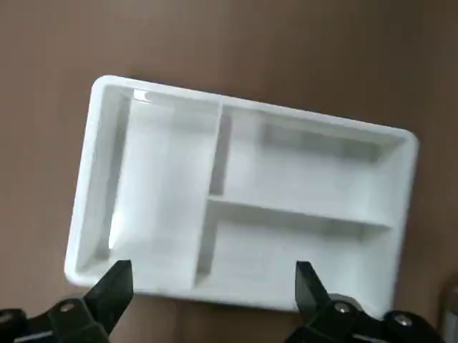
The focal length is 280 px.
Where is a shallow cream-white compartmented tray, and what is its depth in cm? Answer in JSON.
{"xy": [240, 196], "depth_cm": 22.8}
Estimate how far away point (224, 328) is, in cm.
23.3
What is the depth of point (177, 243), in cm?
22.4
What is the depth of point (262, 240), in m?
0.231
